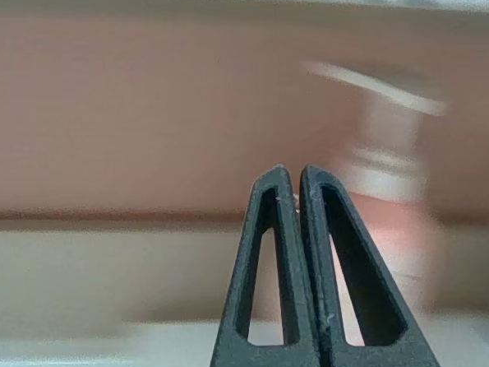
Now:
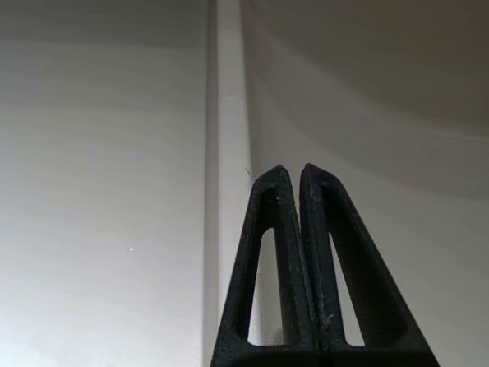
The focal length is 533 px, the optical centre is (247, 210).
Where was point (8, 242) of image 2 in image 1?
out of view
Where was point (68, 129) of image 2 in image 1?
out of view
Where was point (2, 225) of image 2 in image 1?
out of view
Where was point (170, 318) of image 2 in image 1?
out of view
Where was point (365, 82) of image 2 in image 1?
out of view
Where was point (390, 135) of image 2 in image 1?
out of view
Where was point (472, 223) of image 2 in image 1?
out of view
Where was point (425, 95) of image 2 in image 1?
out of view
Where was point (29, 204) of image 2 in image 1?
out of view
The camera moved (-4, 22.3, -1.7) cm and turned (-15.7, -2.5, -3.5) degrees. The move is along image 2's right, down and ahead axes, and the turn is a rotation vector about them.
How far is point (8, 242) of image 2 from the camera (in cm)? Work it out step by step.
Same point in image 1: out of view, so can't triangulate
Estimated depth ≈ 29.0 cm
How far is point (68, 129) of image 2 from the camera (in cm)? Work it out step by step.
Same point in image 1: out of view, so can't triangulate
Estimated depth ≈ 34.9 cm
